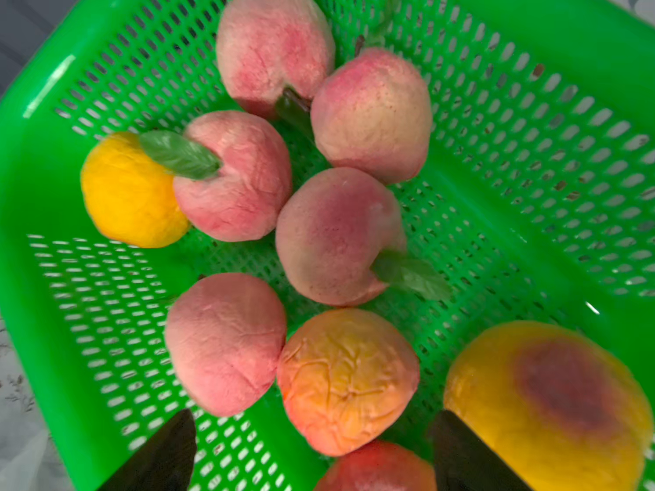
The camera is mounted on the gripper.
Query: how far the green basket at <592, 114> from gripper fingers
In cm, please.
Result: 15.3 cm
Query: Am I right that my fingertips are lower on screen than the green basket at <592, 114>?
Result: yes
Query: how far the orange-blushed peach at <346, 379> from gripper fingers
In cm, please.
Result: 3.3 cm
